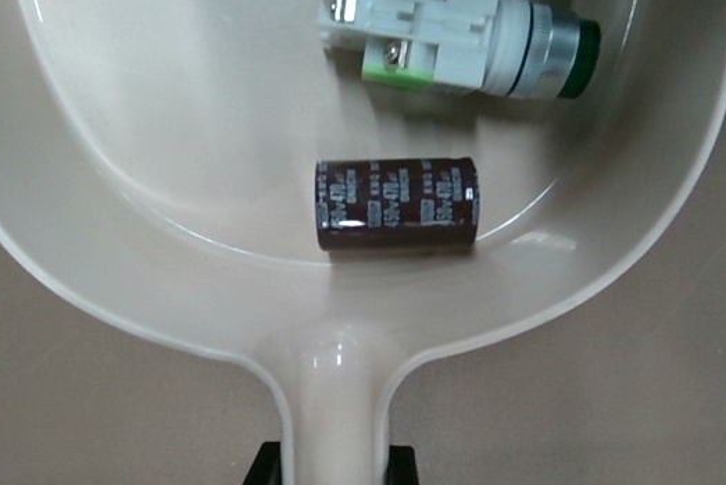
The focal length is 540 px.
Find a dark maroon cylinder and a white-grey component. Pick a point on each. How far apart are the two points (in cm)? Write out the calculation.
Dark maroon cylinder: at (393, 207), depth ≈ 16.9 cm
White-grey component: at (449, 38), depth ≈ 16.0 cm
Gap in the image plane ≈ 5.2 cm
Depth gap = 16.9 - 16.0 = 0.9 cm
Distance = √(gap in the image plane² + depth gap²) = √(5.2² + 0.9²) = 5.3 cm
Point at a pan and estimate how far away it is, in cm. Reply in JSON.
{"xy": [129, 160], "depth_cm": 18.0}
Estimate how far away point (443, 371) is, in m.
0.21
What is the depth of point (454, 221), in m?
0.17
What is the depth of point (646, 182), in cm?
16.1
